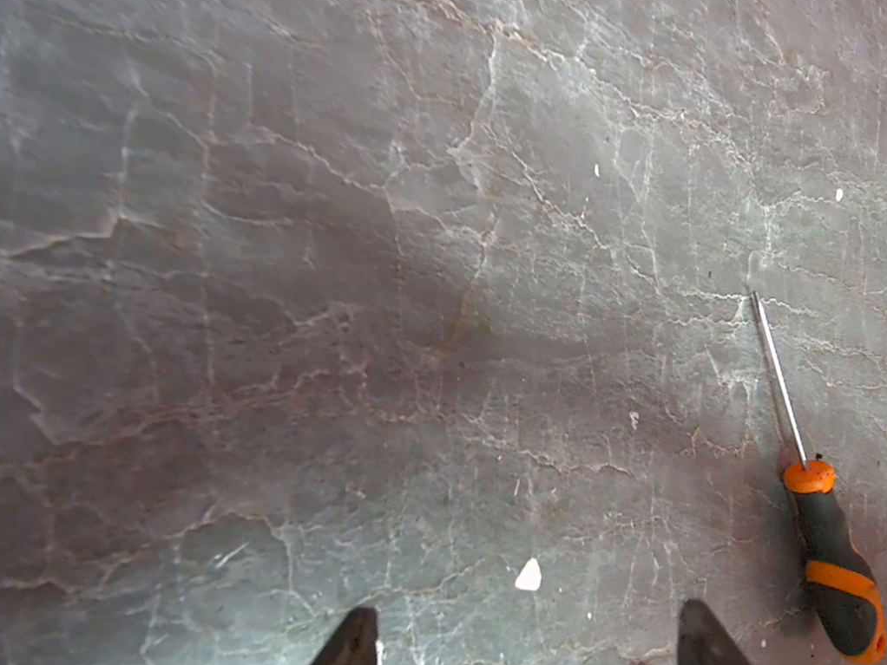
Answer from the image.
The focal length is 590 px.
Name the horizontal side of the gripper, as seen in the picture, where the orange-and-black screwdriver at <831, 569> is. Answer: right
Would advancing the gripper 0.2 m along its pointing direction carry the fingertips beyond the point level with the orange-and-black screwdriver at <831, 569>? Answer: yes
